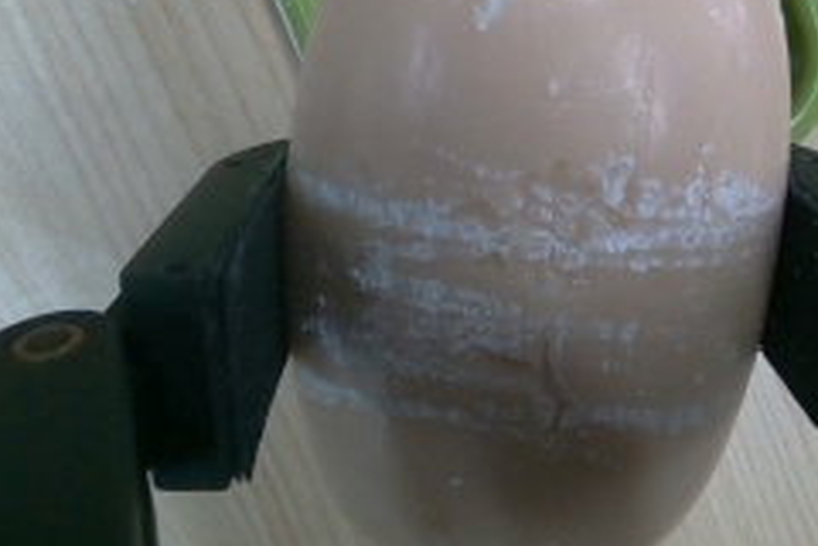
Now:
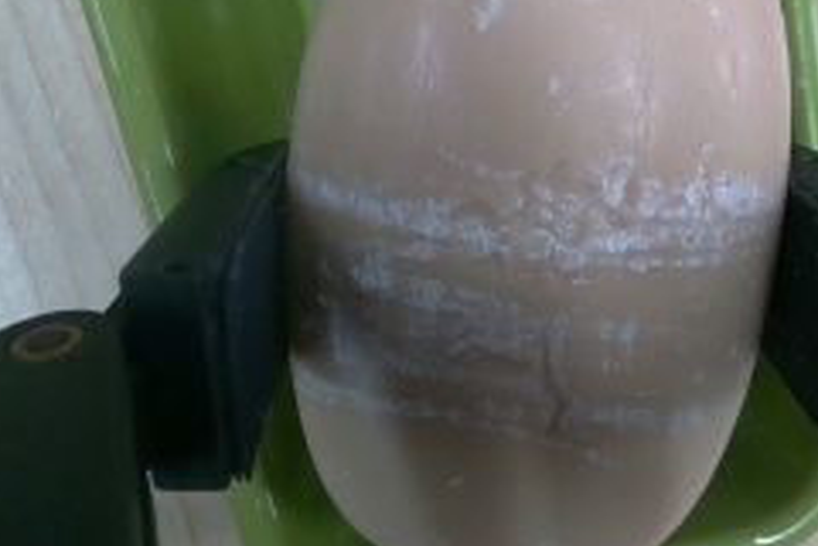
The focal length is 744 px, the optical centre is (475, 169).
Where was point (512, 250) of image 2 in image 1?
moved
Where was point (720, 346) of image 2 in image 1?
on the gripper
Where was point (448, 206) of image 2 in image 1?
moved
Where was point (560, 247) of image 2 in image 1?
moved
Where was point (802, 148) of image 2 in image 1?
on the gripper
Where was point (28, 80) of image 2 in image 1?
out of view
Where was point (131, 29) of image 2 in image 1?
out of view
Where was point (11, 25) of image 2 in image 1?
out of view
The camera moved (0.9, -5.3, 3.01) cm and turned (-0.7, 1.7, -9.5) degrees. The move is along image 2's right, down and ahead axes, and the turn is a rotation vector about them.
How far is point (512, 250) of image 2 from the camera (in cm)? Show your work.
Same point in image 1: it moved, so can't triangulate
Estimated depth ≈ 7.4 cm
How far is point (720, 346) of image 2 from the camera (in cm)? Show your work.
Same point in image 1: it moves with the camera, so can't triangulate
Estimated depth ≈ 8.3 cm
